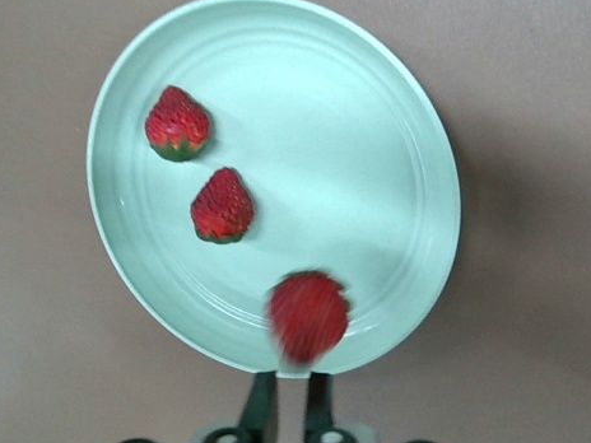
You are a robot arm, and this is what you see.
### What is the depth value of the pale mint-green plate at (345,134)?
It's 24.3 centimetres away.

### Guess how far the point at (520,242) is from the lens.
Its depth is about 23.8 centimetres.

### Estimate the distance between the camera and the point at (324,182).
About 25.5 centimetres from the camera.

